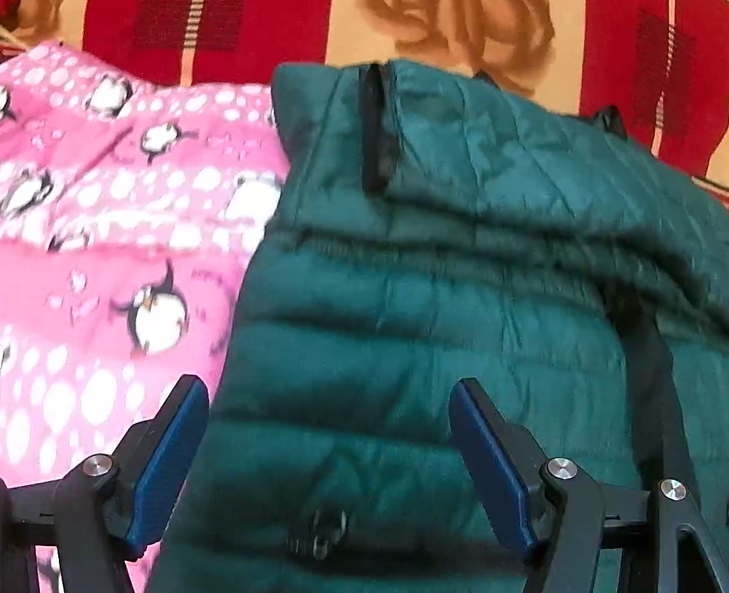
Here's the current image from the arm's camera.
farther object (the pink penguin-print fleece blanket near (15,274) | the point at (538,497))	pink penguin-print fleece blanket near (15,274)
